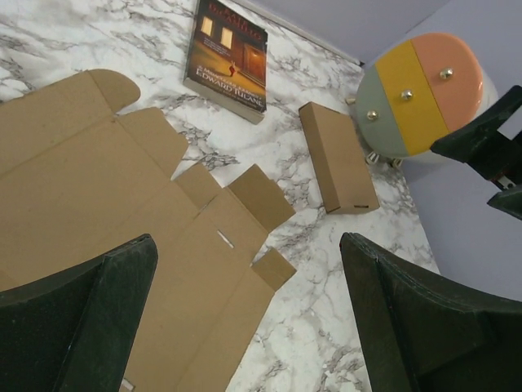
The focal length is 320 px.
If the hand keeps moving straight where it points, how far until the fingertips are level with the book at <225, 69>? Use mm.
369mm
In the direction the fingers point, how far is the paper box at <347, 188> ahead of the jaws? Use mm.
289mm
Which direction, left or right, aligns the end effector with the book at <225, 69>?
left
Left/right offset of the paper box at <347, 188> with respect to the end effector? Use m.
right 0.154m
